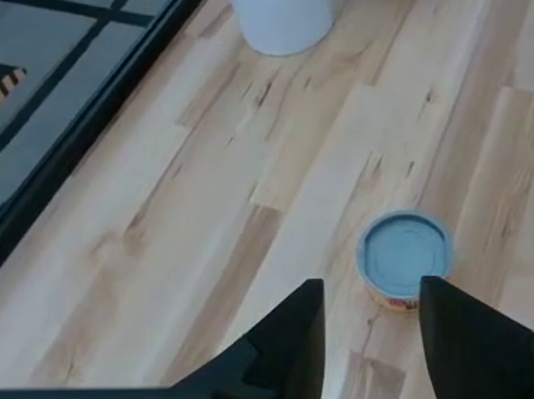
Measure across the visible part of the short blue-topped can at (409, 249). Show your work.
True size ≈ 6.8 cm
Endpoints: (370, 291), (437, 220)
Apparent size = √((437 − 370)² + (291 − 220)²) = 98 px
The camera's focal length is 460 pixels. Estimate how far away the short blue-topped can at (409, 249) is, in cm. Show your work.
Distance = focal length × true size ÷ apparent size = 460 × 6.8 ÷ 98 = 31.9 cm
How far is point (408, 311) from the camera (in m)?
0.324
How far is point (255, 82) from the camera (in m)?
0.460
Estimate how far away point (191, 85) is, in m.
0.475
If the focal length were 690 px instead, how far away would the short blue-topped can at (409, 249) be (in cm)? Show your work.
Distance = focal length × true size ÷ apparent size = 690 × 6.8 ÷ 98 = 47.9 cm
